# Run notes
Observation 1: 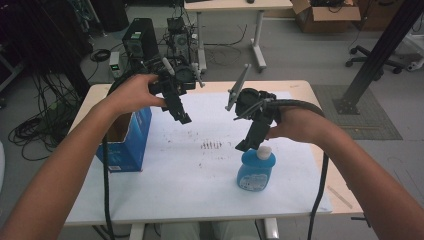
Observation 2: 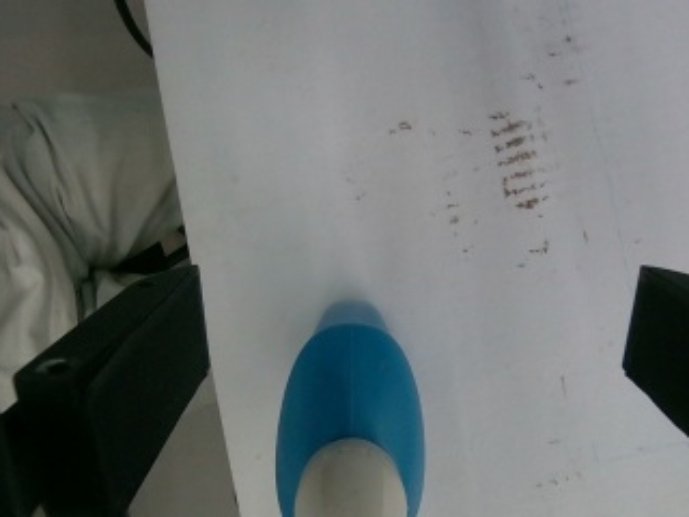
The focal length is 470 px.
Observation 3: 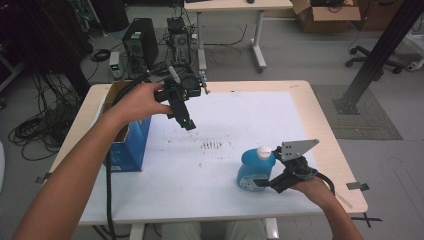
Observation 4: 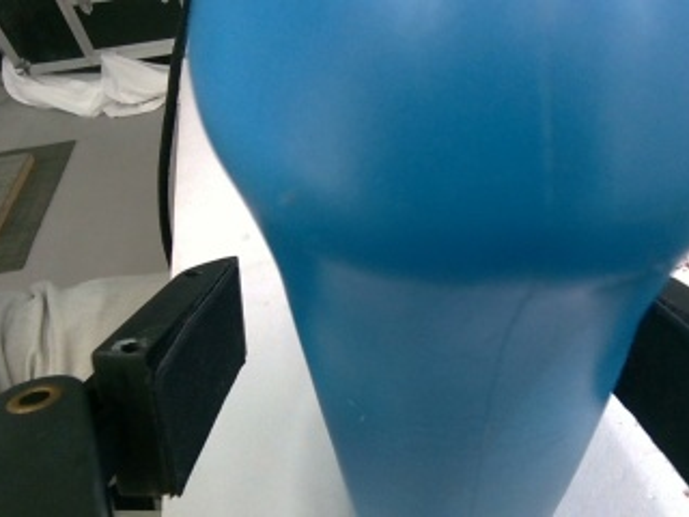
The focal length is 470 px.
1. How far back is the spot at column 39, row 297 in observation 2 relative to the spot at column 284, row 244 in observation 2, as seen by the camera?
The gap is 0.075 m.
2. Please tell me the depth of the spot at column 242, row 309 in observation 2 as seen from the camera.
That's 0.327 m.
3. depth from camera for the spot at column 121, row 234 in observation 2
The depth is 0.488 m.
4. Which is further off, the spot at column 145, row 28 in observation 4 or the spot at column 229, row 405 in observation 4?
The spot at column 145, row 28 in observation 4 is deeper.
